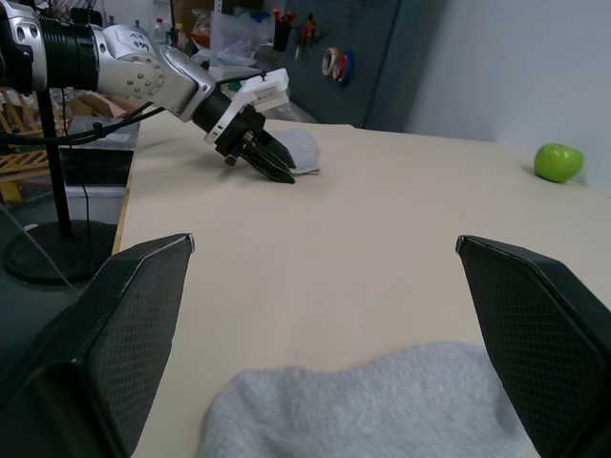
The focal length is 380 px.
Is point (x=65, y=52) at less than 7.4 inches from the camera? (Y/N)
N
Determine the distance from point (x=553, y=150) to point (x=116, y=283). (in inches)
31.7 inches
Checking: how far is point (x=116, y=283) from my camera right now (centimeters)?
6.7 centimeters
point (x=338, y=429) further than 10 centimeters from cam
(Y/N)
Y
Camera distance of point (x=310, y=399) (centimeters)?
20.2 centimeters
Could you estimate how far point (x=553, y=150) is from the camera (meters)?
0.687 meters
